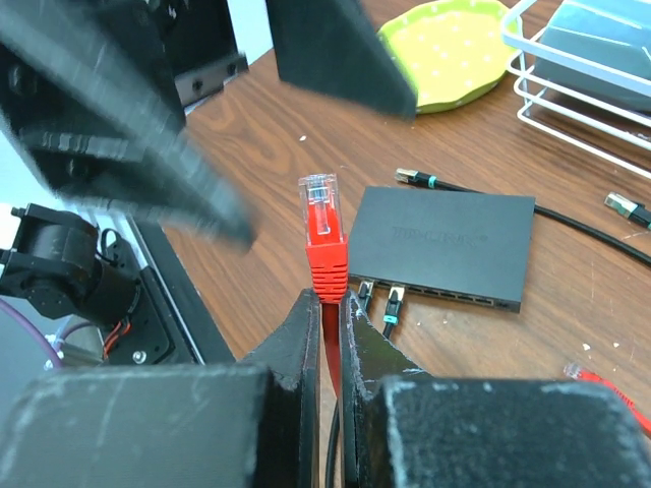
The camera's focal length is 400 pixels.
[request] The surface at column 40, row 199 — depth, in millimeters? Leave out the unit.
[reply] 623
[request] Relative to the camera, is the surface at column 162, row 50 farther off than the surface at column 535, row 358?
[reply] No
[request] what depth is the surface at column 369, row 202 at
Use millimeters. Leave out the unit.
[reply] 399
